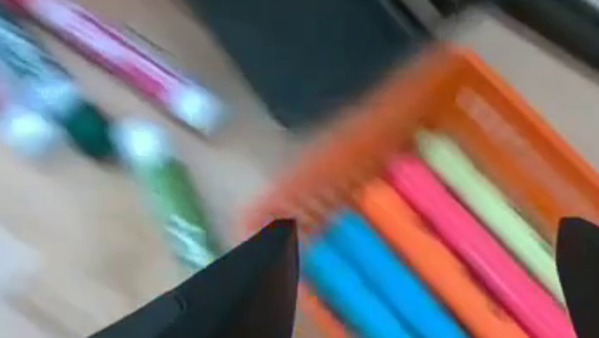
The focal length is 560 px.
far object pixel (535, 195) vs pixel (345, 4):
pixel (345, 4)
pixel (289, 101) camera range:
10.4 in
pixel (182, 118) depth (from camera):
9.8 in
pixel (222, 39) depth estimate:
9.9 in
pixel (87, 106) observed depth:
9.8 in
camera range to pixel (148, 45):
10.8 in
